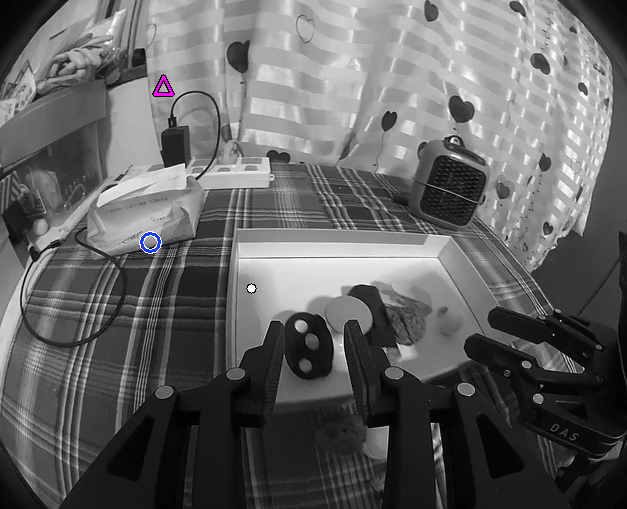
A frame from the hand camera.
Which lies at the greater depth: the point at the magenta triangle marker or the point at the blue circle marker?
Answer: point at the magenta triangle marker
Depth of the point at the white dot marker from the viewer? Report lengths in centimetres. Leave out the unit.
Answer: 20.2
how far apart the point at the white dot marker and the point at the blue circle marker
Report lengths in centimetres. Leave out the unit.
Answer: 12.1
